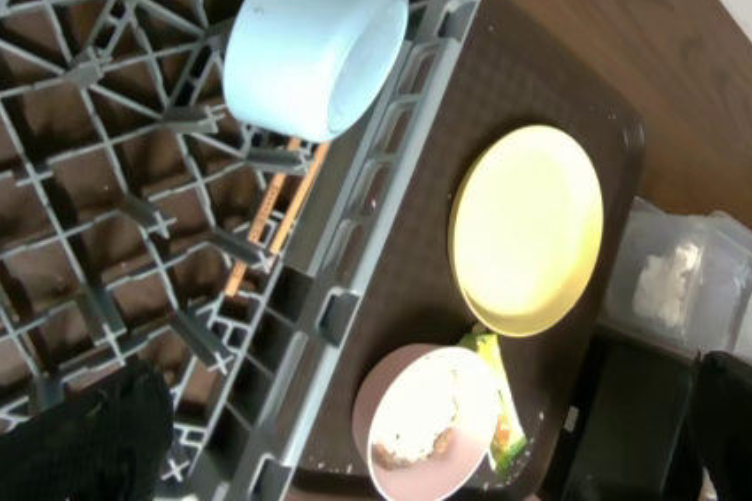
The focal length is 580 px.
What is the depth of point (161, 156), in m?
0.336
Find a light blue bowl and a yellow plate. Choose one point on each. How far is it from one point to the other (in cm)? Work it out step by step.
Light blue bowl: pixel (315, 41), depth ≈ 26.3 cm
Yellow plate: pixel (528, 211), depth ≈ 51.8 cm
Difference across the image ≈ 16.9 cm
Depth difference = 51.8 - 26.3 = 25.5 cm
Total distance = sqrt(difference across the image^2 + depth difference^2) = sqrt(16.9^2 + 25.5^2) = 30.6 cm
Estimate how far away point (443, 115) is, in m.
0.458
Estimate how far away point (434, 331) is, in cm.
46.9
